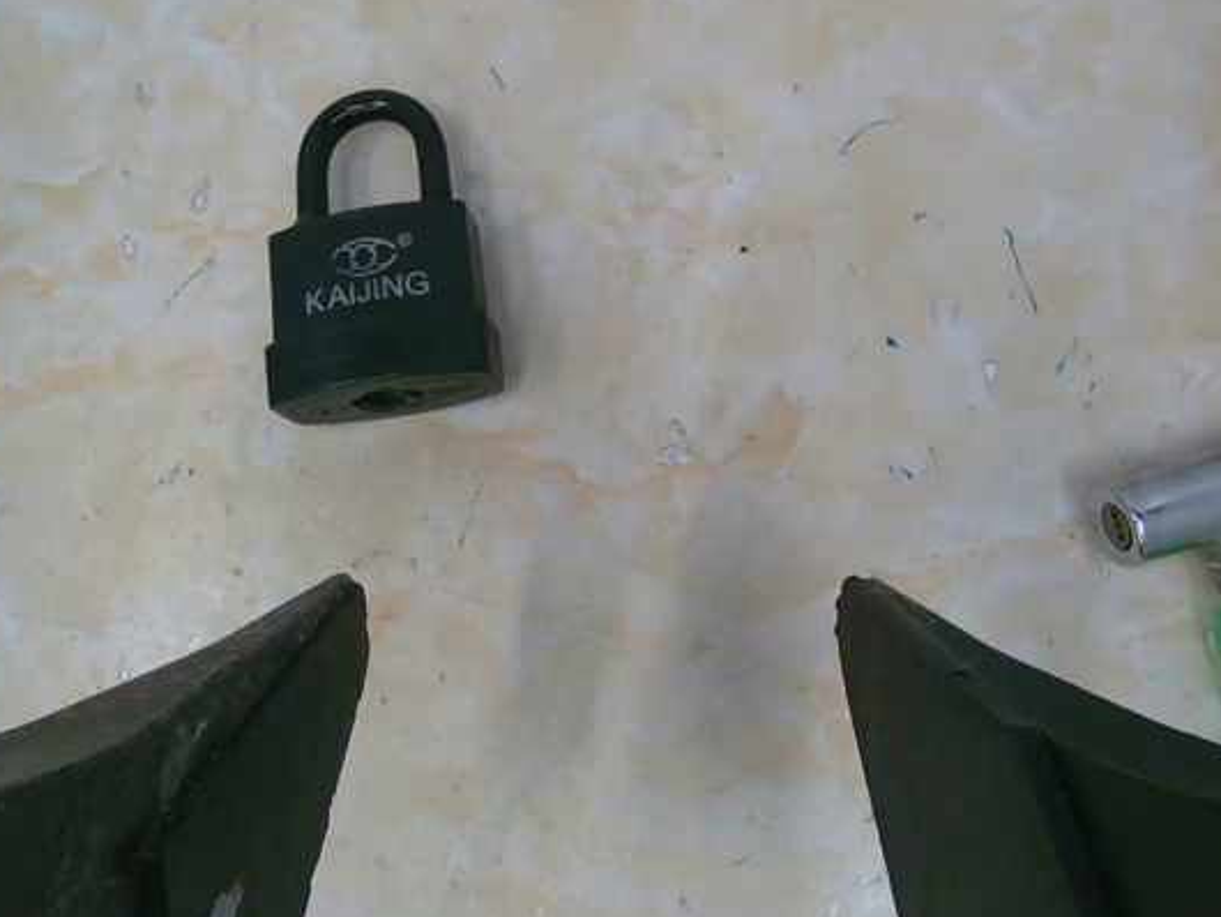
Input: Would you say the black padlock @ [383, 328] is wider than 4 cm?
Output: Yep
Input: Longest visible extent of the black padlock @ [383, 328]?
Output: 8.9 cm
Input: Depth estimate for the black padlock @ [383, 328], please.
Output: 21.7 cm
